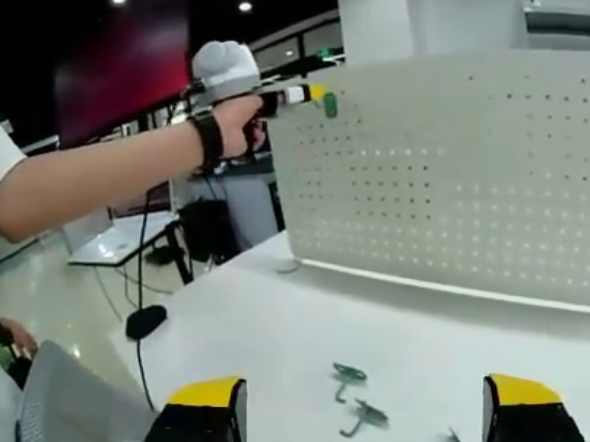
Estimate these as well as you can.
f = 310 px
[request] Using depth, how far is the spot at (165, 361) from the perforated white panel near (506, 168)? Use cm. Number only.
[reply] 58.0
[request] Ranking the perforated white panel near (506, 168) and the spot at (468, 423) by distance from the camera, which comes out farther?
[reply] perforated white panel near (506, 168)
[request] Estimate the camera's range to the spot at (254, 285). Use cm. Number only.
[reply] 62.5
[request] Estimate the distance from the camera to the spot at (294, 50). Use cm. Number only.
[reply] 391.3
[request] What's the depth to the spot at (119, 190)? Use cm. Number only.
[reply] 27.4
